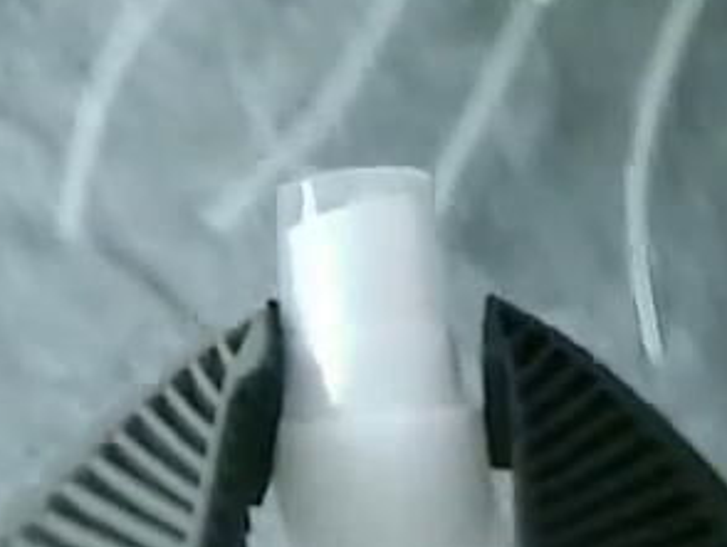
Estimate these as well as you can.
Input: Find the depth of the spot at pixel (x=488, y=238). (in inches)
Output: 8 inches
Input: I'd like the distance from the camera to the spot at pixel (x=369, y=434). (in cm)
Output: 13 centimetres
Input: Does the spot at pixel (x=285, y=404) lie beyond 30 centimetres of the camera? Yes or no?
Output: No
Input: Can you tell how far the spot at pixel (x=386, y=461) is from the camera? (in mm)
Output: 126 millimetres
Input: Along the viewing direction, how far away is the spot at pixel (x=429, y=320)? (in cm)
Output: 13 centimetres
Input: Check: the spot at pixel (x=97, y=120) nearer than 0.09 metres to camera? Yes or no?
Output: No
